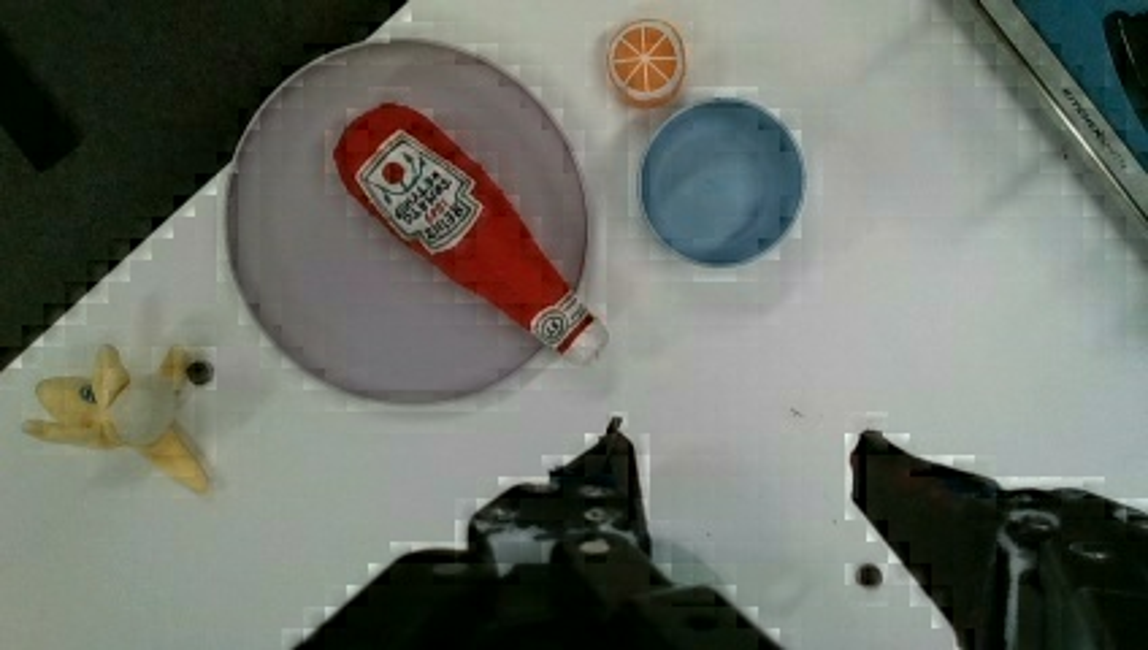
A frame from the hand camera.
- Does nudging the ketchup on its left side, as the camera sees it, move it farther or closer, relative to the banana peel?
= farther
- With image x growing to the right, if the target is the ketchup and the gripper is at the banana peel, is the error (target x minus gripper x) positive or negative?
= positive
